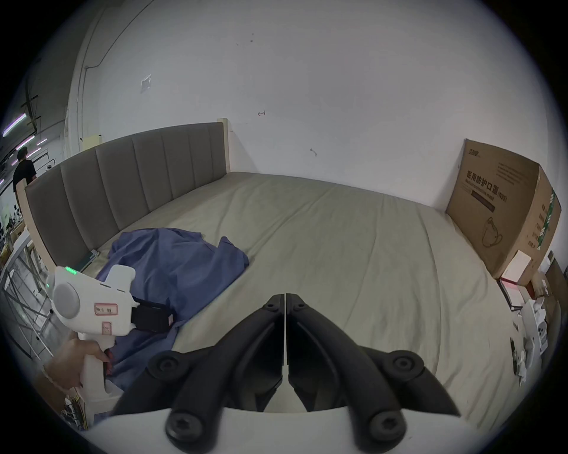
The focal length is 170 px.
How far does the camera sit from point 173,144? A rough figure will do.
About 62 cm
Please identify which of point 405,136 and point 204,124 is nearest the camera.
Point 405,136
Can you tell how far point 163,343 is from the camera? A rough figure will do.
About 19 cm
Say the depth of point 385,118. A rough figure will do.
About 66 cm
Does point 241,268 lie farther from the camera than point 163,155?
No
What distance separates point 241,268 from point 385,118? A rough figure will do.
About 96 cm
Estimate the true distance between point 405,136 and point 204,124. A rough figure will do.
About 112 cm
